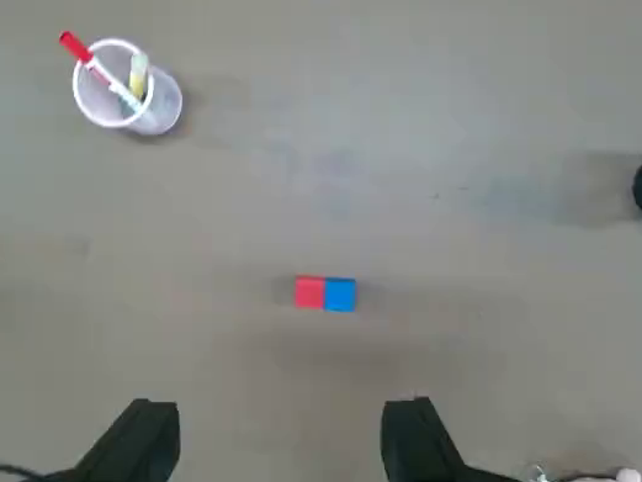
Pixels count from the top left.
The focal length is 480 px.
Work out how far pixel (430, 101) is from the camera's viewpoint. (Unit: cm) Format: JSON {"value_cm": 58.2}
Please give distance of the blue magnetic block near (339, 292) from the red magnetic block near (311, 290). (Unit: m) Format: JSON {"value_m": 0.034}
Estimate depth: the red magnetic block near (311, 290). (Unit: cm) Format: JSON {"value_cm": 57.6}
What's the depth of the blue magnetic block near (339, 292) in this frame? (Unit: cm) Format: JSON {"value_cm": 57.5}
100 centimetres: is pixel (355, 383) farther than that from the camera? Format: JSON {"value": false}
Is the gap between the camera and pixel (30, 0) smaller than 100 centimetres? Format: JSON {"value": true}
